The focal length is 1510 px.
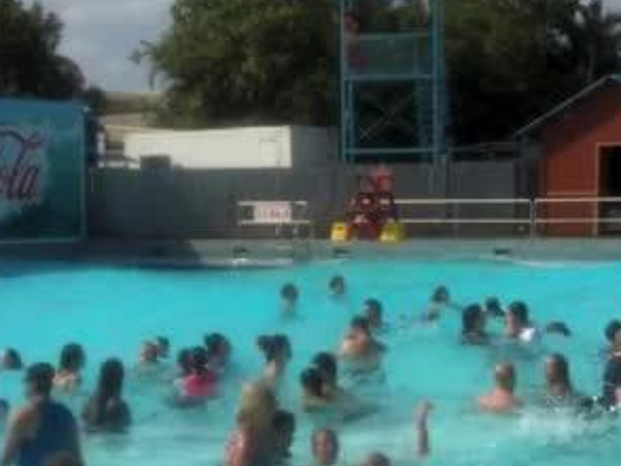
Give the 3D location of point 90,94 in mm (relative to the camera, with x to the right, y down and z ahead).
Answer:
(-9200, -5798, 63341)

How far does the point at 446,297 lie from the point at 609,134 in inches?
495

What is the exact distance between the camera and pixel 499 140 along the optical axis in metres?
47.6

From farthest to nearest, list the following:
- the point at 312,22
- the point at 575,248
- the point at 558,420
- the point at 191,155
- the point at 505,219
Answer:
the point at 312,22 → the point at 191,155 → the point at 505,219 → the point at 575,248 → the point at 558,420

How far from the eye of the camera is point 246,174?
33995 millimetres

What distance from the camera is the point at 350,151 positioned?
34844mm

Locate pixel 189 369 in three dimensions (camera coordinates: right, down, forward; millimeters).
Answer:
(-1165, 1319, 14654)

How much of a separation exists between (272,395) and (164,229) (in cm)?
2440

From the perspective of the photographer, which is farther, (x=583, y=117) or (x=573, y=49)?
(x=573, y=49)

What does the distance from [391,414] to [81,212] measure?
816 inches

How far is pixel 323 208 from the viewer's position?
33.4 metres

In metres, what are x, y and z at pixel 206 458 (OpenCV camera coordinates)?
(-0.84, 1.83, 12.30)

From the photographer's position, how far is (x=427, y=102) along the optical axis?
122 feet

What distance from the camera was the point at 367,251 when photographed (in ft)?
94.0

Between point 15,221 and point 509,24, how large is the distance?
21.8 m

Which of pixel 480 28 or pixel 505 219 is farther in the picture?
pixel 480 28

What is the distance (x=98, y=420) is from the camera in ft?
42.0

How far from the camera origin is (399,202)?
32.6 m

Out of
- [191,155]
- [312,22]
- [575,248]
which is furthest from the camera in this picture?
[312,22]

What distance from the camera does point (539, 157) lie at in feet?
111

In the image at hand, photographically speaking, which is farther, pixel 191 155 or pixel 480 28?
pixel 480 28

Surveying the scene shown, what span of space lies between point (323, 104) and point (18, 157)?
1505 centimetres

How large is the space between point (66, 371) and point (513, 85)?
115ft
